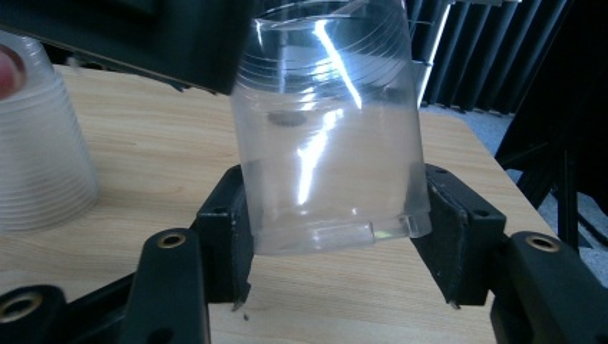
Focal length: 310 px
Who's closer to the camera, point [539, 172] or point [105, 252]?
point [105, 252]

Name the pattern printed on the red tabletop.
The tabletop isn't red; it is light brown with a wood-grain look.

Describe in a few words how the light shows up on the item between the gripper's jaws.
Bright white streaks of glare

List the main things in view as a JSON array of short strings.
["clear plastic cup", "stacked translucent plastic cups", "black gripper jaws", "wood-grain table", "fingertip", "dark vertical-ribbed background"]

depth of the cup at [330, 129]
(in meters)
0.076

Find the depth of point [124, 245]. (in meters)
0.207

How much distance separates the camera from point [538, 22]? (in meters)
1.813

